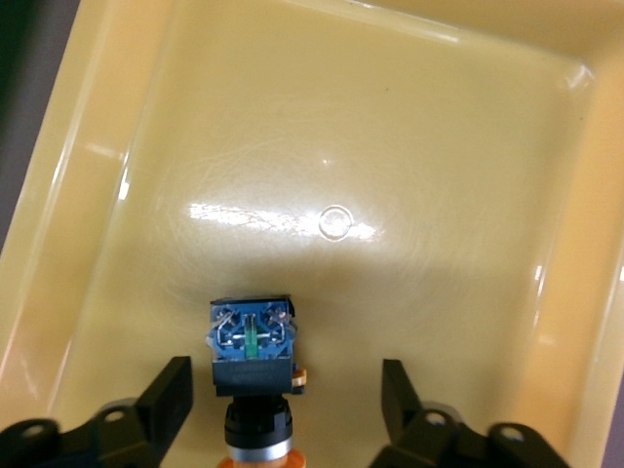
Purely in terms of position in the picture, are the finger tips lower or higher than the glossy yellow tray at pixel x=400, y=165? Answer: lower
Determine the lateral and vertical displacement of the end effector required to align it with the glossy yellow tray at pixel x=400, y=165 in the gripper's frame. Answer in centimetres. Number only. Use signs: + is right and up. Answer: (5.4, 9.1)
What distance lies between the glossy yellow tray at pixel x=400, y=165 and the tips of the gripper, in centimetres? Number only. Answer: 11.1
